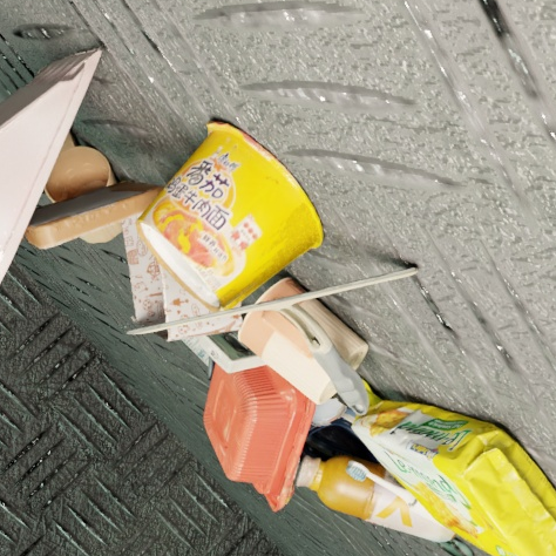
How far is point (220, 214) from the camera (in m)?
0.867
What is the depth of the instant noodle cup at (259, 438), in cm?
121.7
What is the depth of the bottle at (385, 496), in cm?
122.3
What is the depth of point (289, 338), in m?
1.018
